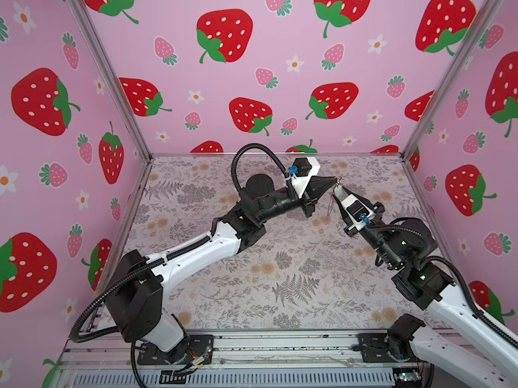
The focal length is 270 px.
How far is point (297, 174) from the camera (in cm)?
56.0
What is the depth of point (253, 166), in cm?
120.4
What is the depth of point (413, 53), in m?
0.923
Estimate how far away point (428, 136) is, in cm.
112.9
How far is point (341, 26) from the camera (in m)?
0.860
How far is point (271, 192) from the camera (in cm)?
53.8
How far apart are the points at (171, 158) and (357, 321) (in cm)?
96.2
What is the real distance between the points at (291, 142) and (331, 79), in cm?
32.5
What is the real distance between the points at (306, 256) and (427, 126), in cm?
74.6
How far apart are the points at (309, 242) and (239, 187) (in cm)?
51.3
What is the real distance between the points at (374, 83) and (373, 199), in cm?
44.5
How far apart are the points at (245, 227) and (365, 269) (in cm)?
53.8
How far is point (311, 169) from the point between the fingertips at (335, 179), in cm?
12.2
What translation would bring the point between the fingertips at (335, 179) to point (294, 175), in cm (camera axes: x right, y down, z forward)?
-10.8, -0.7, -8.4
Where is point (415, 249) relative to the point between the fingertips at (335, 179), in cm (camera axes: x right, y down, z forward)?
11.1, 13.1, -13.9
